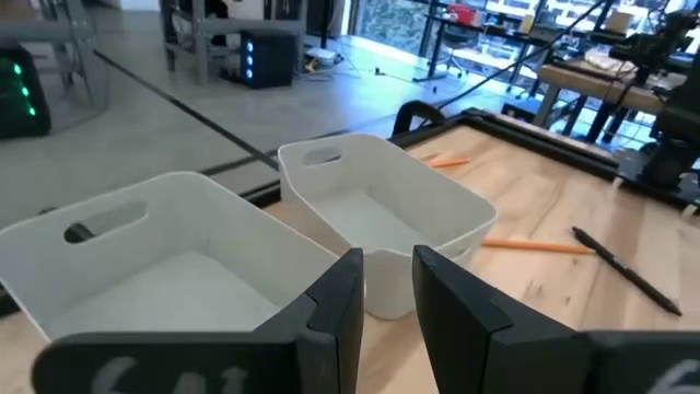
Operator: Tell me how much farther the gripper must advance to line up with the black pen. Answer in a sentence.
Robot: That'd be 8.7 inches.
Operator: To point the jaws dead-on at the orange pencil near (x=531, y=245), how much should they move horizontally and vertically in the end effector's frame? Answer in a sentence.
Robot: The gripper should go 7.9 inches to the right and 5.5 inches down.
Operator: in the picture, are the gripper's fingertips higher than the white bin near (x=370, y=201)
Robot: No.
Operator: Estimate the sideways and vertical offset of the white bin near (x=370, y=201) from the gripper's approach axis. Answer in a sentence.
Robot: To line the gripper up with the white bin near (x=370, y=201) in its own frame, it should move 0.4 inches to the right and 4.0 inches down.
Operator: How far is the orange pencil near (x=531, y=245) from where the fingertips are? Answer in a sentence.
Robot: It measures 14.7 inches.
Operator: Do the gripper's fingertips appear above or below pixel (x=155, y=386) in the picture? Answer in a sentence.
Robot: The gripper's fingertips appear above pixel (x=155, y=386) in the picture.
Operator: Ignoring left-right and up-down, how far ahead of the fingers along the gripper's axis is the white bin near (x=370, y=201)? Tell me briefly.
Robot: Approx. 13.0 inches.
